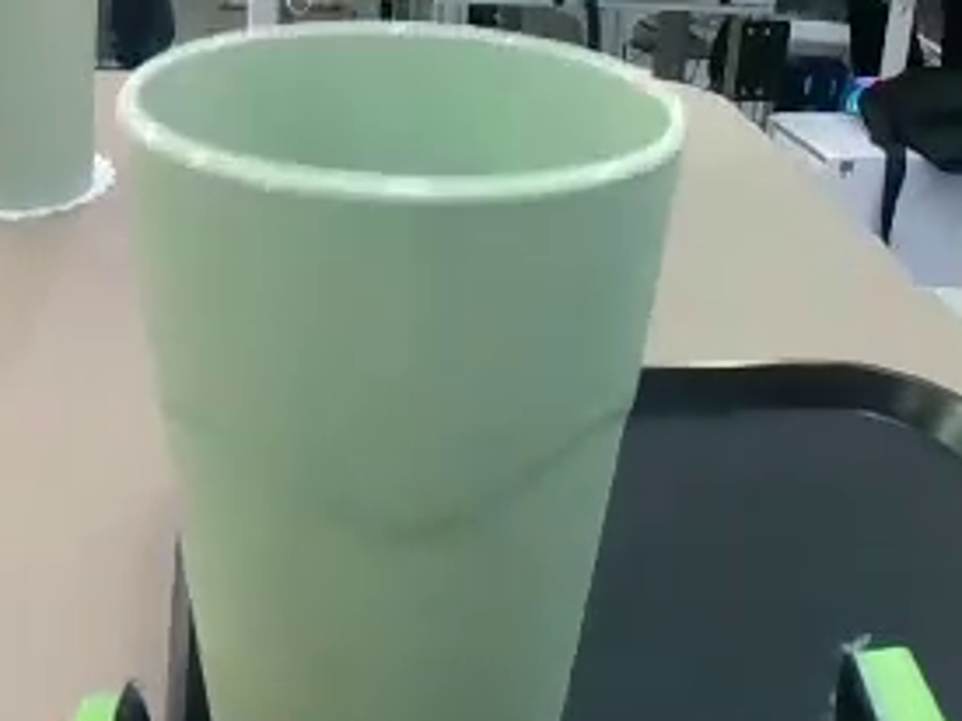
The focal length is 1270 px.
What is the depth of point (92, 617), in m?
0.31
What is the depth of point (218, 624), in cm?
20.6
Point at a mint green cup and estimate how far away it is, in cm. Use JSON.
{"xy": [400, 225], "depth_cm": 15.5}
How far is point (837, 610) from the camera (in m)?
0.33
